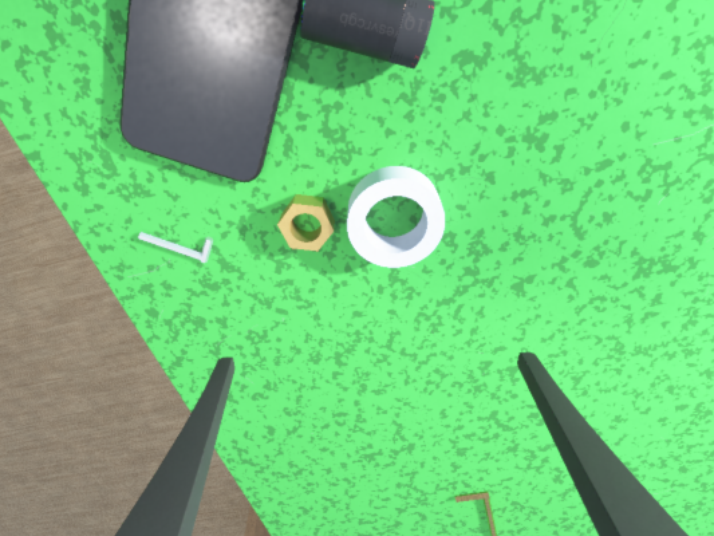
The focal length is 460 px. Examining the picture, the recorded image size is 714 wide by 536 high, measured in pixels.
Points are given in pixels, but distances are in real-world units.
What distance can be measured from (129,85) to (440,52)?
5.62 inches

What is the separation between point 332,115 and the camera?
0.226 metres

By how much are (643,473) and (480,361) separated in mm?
180

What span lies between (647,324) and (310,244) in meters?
0.212

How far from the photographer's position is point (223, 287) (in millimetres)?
276

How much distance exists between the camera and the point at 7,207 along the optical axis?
1197 mm

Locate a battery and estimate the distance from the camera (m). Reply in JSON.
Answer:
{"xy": [366, 18], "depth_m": 0.182}

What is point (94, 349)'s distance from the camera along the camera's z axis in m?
1.446

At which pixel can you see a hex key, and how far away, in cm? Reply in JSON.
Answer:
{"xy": [180, 248], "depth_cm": 25.9}

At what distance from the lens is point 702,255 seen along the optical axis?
265 mm

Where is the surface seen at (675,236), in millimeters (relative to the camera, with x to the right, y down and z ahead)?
(172, -17, 259)

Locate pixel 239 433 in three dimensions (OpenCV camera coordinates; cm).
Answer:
(-9.0, 12.5, 34.3)

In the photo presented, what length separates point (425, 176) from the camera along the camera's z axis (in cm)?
24.2

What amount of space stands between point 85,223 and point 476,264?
8.79 inches

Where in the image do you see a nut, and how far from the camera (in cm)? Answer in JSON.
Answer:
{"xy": [306, 236], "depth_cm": 25.1}

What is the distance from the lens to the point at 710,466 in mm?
357

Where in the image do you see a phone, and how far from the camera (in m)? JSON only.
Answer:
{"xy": [209, 58], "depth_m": 0.205}

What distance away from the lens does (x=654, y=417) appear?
33.0cm
